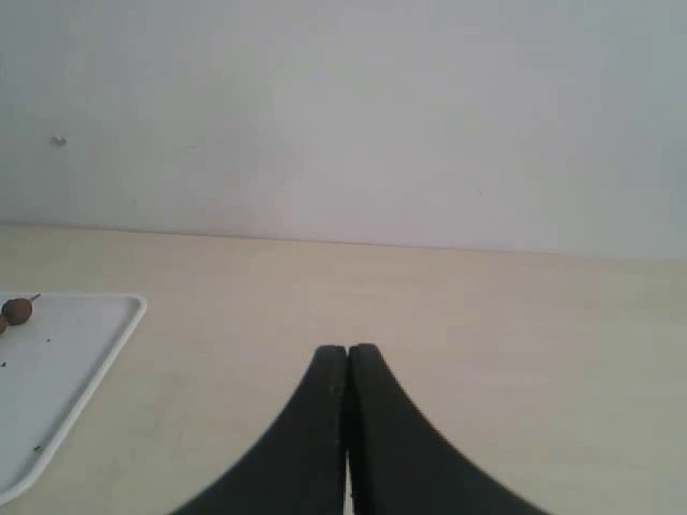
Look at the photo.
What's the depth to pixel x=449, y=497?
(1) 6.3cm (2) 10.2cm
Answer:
(1) 6.3cm
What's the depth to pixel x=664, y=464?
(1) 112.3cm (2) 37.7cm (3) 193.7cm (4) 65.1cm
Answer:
(2) 37.7cm
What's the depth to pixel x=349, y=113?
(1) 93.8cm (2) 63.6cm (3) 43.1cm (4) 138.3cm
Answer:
(2) 63.6cm
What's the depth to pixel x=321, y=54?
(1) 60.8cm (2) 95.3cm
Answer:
(1) 60.8cm
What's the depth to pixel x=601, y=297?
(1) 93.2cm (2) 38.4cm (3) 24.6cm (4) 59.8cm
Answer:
(4) 59.8cm
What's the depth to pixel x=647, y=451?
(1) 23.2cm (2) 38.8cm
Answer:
(2) 38.8cm
